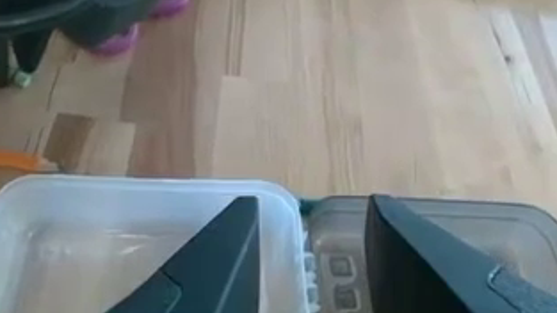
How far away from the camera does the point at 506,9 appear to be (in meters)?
0.457

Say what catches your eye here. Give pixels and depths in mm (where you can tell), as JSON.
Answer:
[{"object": "clear tray", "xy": [105, 264]}, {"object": "dotted grey lid", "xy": [536, 251], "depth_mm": 299}]

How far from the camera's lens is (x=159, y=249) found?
27.6cm

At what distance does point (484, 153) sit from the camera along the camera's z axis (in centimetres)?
35.9

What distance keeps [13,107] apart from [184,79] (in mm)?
98

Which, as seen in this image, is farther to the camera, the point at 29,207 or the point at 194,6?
the point at 194,6

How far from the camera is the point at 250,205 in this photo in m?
0.101

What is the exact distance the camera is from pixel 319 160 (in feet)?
1.085

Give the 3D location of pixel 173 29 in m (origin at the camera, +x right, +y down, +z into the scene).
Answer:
(-0.068, -0.083, 0.369)

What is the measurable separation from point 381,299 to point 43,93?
27.5 centimetres

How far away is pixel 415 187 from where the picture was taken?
1.094ft

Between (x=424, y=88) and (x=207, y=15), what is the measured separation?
15.3cm

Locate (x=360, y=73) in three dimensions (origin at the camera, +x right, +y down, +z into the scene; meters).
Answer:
(0.054, -0.055, 0.380)

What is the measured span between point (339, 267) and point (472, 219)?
7.2 cm

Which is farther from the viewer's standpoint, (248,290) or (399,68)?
(399,68)

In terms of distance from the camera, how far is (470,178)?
0.345 metres

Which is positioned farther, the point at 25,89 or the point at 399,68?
the point at 399,68

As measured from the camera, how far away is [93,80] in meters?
0.331
